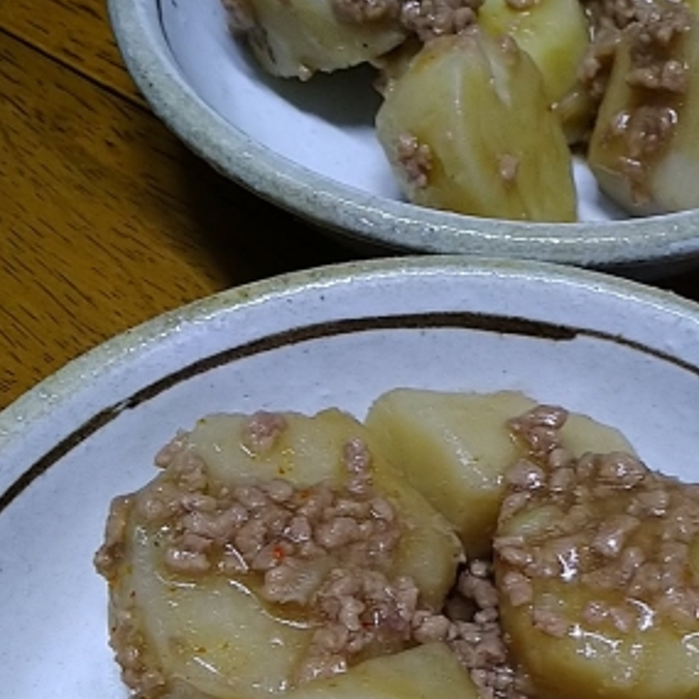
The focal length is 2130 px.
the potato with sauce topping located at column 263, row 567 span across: 5.0 cm
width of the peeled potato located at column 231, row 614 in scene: 5.1 cm
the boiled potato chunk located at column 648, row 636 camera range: 31.0 cm
